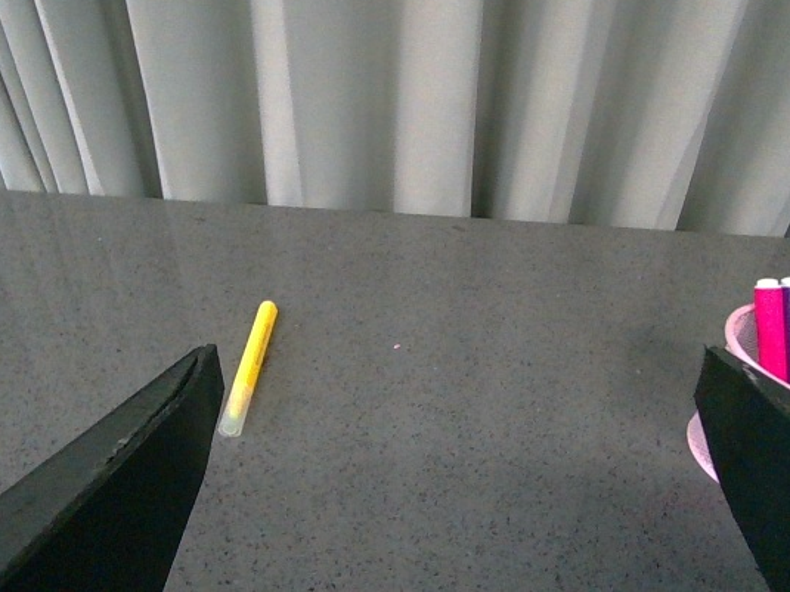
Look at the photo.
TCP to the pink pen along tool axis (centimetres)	22.2
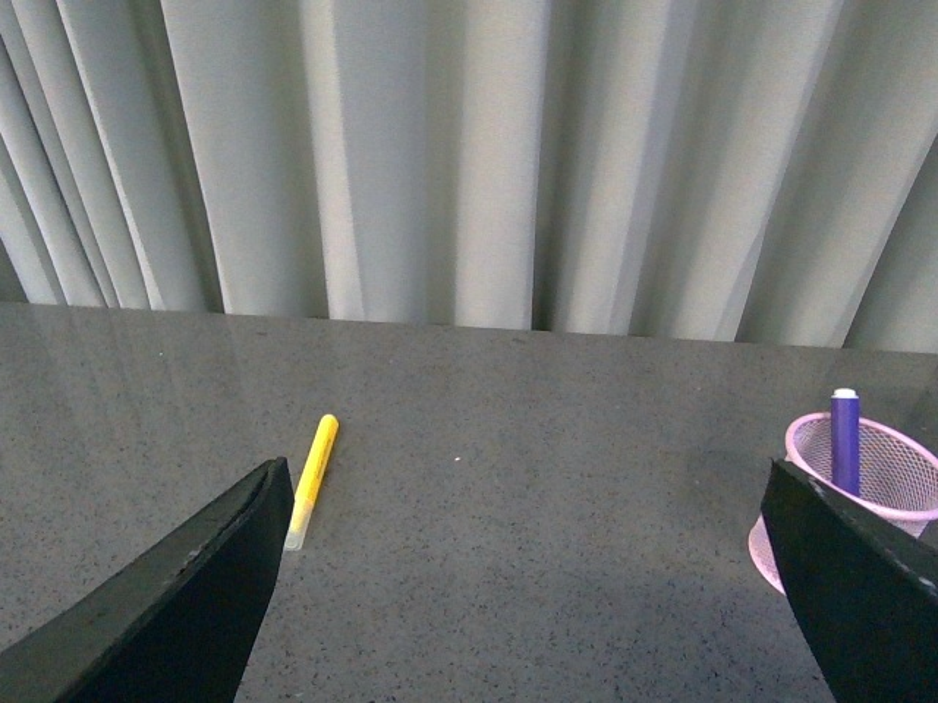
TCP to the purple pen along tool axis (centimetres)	23.0
